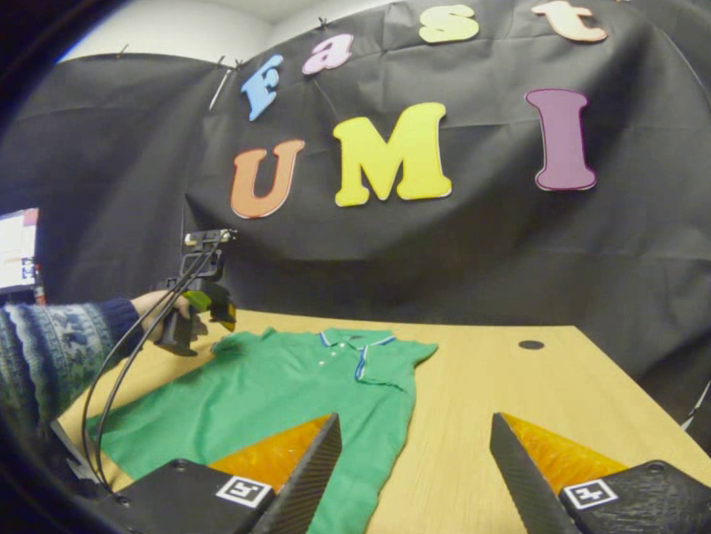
> Looking at this photo, what's the depth of the green polo shirt at column 264, row 393? No need to be exact.
0.42 m
> Give me the direct distance from the spot at pixel column 540, row 145 to the spot at pixel column 356, row 203. No need to be exact.
0.52 m
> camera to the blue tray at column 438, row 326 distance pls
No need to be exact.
blue tray not visible
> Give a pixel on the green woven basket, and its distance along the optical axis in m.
not in view
> Can you see the wooden table? Return a boolean.
true
